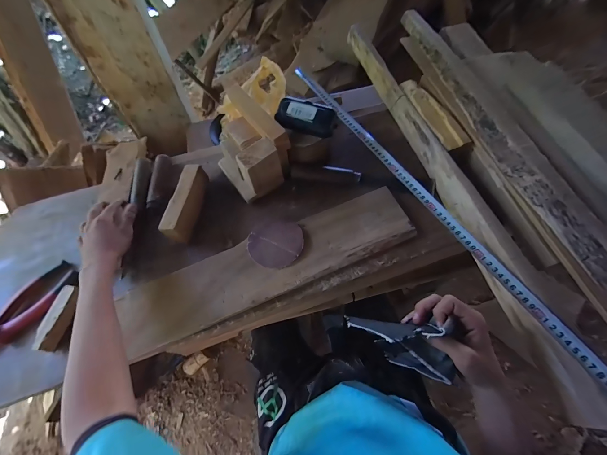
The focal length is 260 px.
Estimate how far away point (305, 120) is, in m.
0.440
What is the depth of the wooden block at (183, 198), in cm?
45.8
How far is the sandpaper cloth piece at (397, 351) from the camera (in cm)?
29.7
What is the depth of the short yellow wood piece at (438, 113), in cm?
52.6
